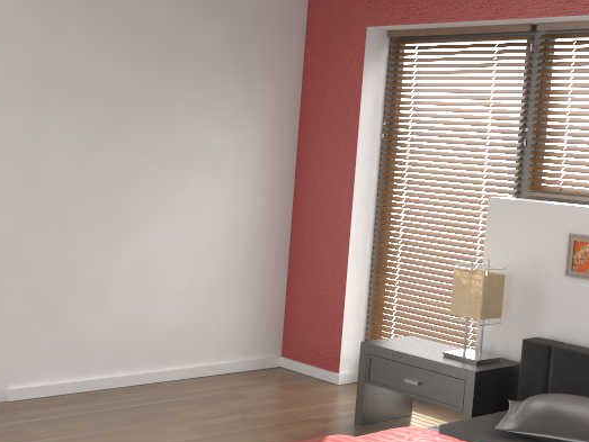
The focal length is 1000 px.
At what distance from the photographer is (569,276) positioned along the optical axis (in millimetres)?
4742

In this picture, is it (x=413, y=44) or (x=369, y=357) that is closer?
(x=369, y=357)

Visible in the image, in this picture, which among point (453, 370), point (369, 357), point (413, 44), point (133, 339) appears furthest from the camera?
point (413, 44)

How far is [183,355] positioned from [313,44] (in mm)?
2038

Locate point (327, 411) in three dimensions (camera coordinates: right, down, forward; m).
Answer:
(0.17, 1.01, 5.31)

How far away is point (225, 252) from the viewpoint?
5.88 meters

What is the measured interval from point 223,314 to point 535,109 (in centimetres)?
213

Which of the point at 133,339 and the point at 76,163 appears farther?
the point at 133,339

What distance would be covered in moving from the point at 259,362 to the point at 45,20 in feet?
8.09

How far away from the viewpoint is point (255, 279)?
607cm

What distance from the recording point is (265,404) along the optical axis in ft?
17.5

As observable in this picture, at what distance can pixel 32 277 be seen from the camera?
197 inches

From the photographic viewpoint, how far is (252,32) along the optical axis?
19.2 feet

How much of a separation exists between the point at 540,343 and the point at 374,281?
1.48 m

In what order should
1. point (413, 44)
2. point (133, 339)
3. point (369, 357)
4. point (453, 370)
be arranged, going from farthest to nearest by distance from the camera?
point (413, 44), point (133, 339), point (369, 357), point (453, 370)

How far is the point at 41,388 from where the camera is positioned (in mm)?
5081

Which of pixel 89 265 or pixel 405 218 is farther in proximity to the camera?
pixel 405 218

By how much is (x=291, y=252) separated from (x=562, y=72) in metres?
2.02

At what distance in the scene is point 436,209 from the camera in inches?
223

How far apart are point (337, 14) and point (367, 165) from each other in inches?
36.4

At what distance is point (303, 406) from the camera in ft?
17.6

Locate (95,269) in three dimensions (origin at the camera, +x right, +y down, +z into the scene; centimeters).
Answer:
(-106, 26, 526)

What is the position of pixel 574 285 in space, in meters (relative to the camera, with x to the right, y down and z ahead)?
(1.30, 0.30, 4.73)
